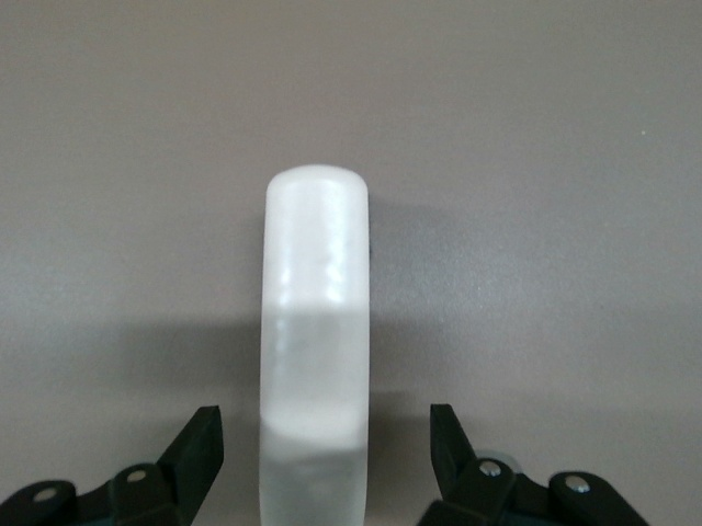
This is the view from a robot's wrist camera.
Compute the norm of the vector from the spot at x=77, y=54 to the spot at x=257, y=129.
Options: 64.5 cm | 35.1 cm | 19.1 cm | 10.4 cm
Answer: 10.4 cm
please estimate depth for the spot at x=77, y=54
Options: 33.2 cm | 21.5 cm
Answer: 21.5 cm
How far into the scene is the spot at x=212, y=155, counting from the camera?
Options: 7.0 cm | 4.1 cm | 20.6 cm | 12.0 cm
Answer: 20.6 cm
